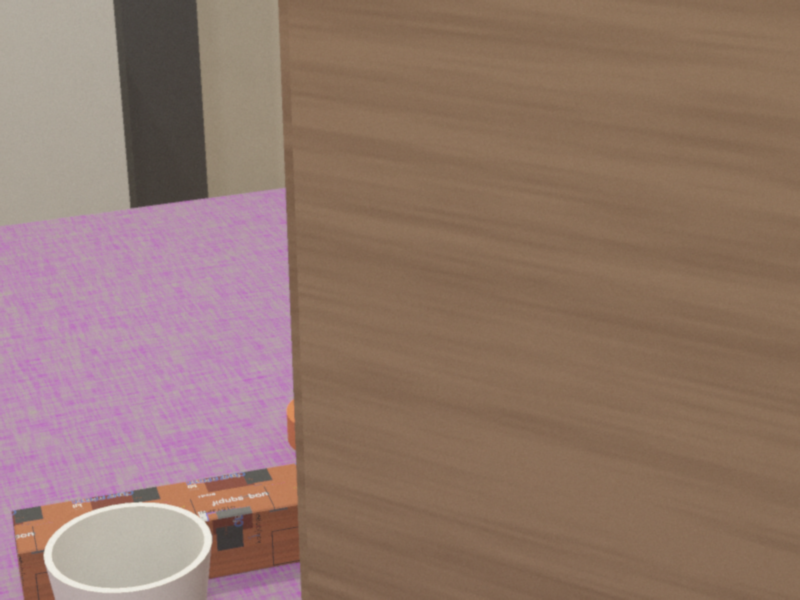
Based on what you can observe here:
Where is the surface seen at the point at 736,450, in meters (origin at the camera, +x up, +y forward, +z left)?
(-0.051, 0.487, -0.114)

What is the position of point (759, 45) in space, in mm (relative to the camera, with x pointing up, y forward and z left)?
(77, 436, -109)

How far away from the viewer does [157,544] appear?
25.81 inches

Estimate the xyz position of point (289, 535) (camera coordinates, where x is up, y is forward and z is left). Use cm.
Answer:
(-12.3, 74.9, 5.8)

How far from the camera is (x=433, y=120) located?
1.647 ft

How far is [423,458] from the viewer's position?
1.825 ft

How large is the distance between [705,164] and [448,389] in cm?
13.7

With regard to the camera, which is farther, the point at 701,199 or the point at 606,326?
the point at 606,326

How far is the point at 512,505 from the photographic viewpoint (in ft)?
1.780

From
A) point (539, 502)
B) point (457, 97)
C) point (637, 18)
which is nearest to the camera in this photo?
point (637, 18)

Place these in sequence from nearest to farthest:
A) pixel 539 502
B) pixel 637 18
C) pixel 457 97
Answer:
pixel 637 18, pixel 457 97, pixel 539 502

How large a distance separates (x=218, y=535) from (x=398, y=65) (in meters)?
0.323

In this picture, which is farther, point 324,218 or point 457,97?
point 324,218

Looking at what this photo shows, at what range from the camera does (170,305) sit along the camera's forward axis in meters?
1.081

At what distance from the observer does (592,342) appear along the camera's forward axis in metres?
0.501

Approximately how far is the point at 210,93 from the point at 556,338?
3.476 meters

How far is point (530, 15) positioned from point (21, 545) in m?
0.394

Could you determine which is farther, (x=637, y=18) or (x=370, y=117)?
(x=370, y=117)

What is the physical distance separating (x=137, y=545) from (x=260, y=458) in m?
0.210

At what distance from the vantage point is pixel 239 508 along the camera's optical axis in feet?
2.426

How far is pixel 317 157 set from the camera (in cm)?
53.2

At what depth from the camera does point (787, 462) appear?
479mm

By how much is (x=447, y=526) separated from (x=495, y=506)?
0.025 m
